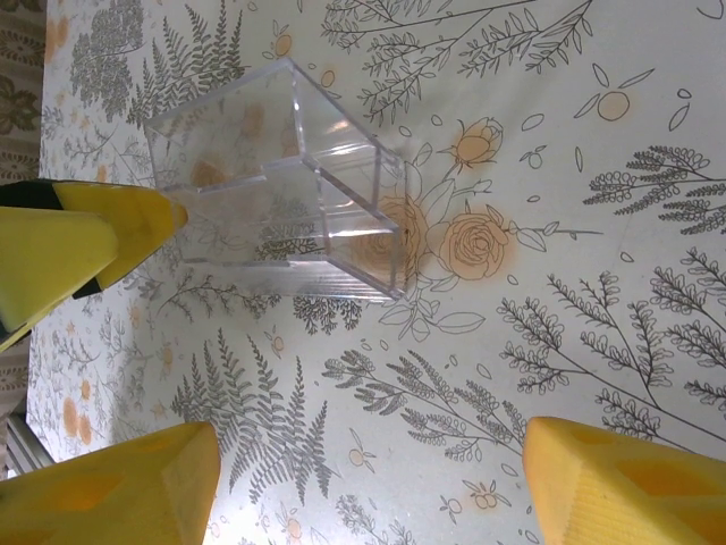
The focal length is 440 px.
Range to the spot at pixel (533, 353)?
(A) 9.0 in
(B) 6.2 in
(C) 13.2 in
B
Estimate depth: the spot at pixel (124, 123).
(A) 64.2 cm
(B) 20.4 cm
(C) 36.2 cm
C
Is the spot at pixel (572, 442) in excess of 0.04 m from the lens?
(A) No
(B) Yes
B
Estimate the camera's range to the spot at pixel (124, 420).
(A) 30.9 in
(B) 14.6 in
B
